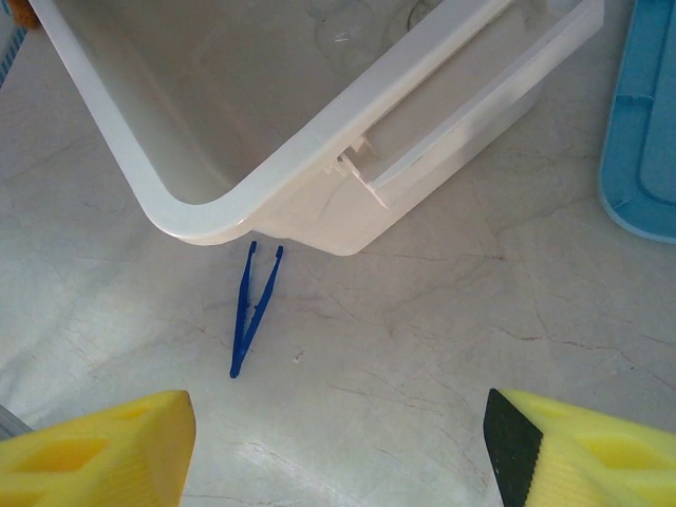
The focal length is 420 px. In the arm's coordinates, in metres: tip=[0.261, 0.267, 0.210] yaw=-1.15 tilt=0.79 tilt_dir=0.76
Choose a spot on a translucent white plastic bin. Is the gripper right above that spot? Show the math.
Translucent white plastic bin: pixel (233, 131)
Going straight down, the gripper lands at: (434, 385)
Gap right in the picture ≈ -0.157 m
Gap up in the picture ≈ 0.216 m
Picture right, in the arm's axes = (cos(yaw), sin(yaw)) = (cos(-1.15), sin(-1.15)) = (0.408, -0.913)
Picture up, in the arm's axes = (-sin(yaw), cos(yaw)) = (0.913, 0.408)
Move = gap right × picture right + gap up × picture up = -0.157 × (0.408, -0.913) + 0.216 × (0.913, 0.408) = (0.133, 0.231) m
New position = tip + move = (0.261, 0.267) + (0.133, 0.231) = (0.394, 0.498) m
Length of the move = √(0.133² + 0.231²) = 0.267 m
Lined up (within 0.02 m)? 0.267 ≥ 0.02, so no
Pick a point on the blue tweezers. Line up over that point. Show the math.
Blue tweezers: pixel (243, 335)
Going straight down, the gripper lands at: (434, 385)
Gap right in the picture ≈ -0.143 m
Gap up in the picture ≈ 0.038 m
Picture right, in the arm's axes = (cos(yaw), sin(yaw)) = (cos(-1.15), sin(-1.15)) = (0.408, -0.913)
Picture up, in the arm's axes = (-sin(yaw), cos(yaw)) = (0.913, 0.408)
Move = gap right × picture right + gap up × picture up = -0.143 × (0.408, -0.913) + 0.038 × (0.913, 0.408) = (-0.024, 0.146) m
New position = tip + move = (0.261, 0.267) + (-0.024, 0.146) = (0.237, 0.413) m
Length of the move = √((-0.024)² + 0.146²) = 0.148 m
Lined up before the move (within 0.02 m)? 0.148 ≥ 0.02, so no
